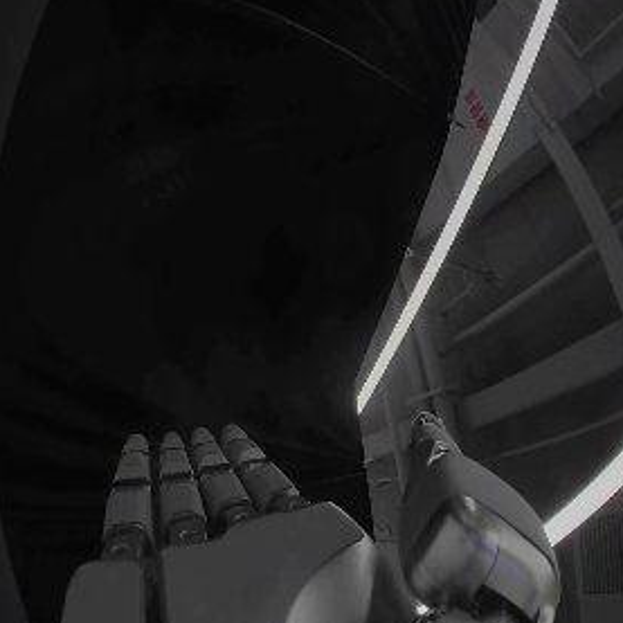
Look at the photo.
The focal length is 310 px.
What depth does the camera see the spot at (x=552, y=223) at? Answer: Approx. 2.12 m
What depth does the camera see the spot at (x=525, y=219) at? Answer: Approx. 2.37 m
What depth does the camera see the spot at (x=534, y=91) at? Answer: Approx. 1.92 m
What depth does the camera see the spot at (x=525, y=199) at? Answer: Approx. 2.36 m
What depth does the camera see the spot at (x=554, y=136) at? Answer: Approx. 1.85 m
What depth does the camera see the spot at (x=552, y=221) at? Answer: Approx. 2.13 m
